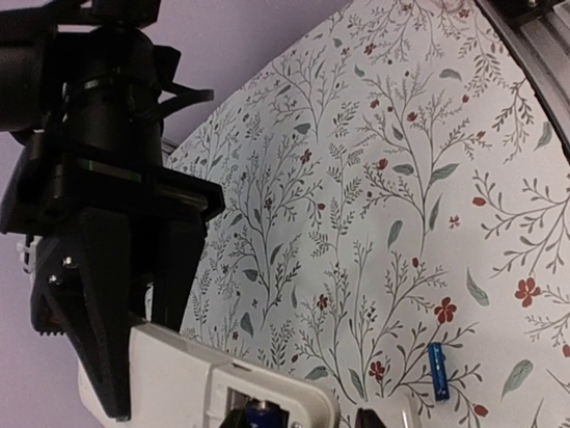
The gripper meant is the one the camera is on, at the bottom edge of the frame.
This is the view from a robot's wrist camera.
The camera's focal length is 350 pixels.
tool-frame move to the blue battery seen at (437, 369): 0.095 m right, 0.089 m down, 0.107 m forward
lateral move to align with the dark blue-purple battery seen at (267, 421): 0.009 m left
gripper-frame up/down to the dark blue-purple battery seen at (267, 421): 0.013 m up
